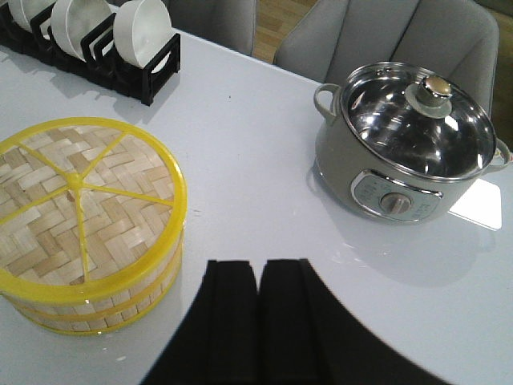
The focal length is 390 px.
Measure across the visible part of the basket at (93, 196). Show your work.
Real span ≈ 24.9 cm
Edge pixels: (93, 118), (93, 333)
Span in the image = 333 - 118 = 215 px
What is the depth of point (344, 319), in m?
0.08
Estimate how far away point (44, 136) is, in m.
0.44
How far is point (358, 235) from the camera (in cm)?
62.5
